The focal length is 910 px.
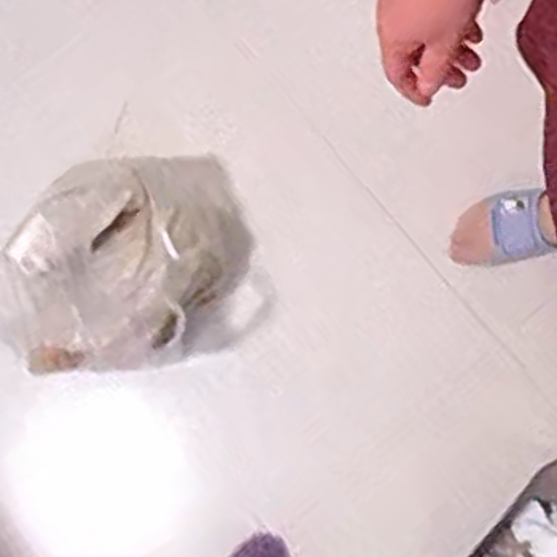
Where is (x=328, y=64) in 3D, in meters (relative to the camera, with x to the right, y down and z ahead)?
(0.080, -0.345, 1.453)

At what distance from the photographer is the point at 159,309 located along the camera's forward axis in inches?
49.16

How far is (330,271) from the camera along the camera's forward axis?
4.392ft

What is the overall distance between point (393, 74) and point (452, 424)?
2.711 feet

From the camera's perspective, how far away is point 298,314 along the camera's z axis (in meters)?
1.336

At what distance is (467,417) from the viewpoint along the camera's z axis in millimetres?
1324

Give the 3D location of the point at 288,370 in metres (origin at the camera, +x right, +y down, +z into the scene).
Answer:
(0.018, 0.128, 1.337)

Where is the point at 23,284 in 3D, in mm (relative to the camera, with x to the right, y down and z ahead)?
(-328, 3, 1269)

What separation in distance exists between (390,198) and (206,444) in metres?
0.435

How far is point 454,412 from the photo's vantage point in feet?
4.361

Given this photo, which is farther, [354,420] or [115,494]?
[115,494]

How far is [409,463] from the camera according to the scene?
1.326 m

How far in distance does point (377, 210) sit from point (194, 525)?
608 millimetres

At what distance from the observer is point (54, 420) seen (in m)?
1.529

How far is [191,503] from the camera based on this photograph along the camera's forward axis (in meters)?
1.577

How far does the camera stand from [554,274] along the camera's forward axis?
130.2 cm

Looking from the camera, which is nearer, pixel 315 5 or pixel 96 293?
pixel 96 293

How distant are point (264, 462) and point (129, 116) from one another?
21.64 inches

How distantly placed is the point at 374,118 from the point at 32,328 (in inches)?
22.20

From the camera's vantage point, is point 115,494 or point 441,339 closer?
point 441,339

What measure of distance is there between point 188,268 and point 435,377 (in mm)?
389
